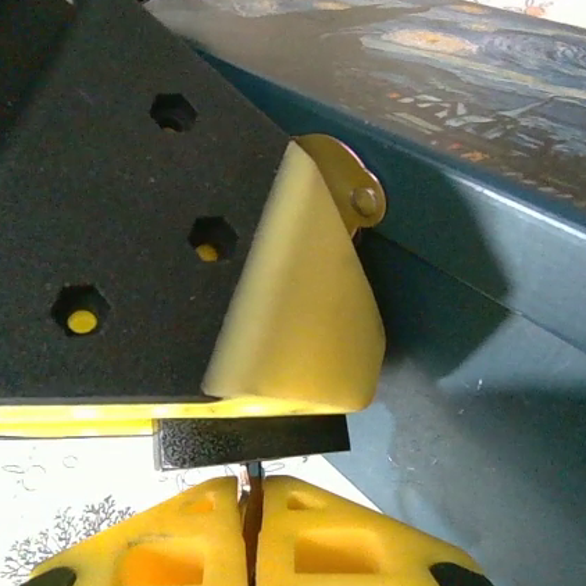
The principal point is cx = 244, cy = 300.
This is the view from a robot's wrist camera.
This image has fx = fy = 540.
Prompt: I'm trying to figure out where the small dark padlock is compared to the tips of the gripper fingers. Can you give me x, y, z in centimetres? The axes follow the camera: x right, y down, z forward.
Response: (0.1, -1.4, -0.9)

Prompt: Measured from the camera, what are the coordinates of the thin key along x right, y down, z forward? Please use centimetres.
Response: (0.1, 2.8, 8.8)

